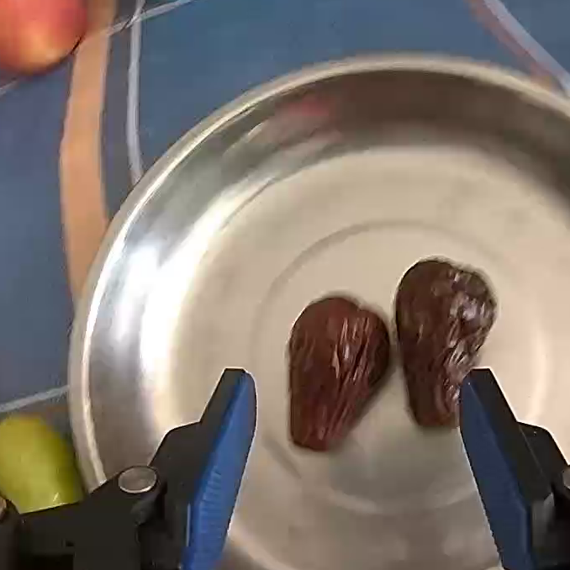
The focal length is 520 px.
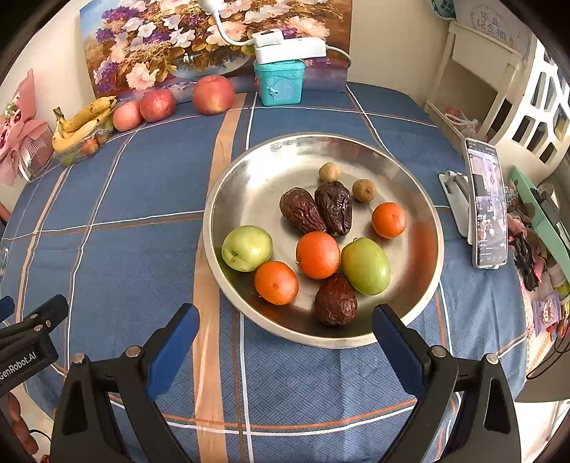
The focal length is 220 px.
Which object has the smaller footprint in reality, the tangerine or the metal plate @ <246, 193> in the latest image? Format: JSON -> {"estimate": "tangerine"}
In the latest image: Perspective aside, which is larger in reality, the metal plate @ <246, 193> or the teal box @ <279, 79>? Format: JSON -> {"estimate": "metal plate"}
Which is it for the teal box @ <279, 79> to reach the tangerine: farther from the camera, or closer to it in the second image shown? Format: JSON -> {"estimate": "closer"}
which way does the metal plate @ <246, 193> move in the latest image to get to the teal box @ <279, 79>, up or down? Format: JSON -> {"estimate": "up"}
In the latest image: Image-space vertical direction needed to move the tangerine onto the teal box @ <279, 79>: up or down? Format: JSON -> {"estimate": "up"}
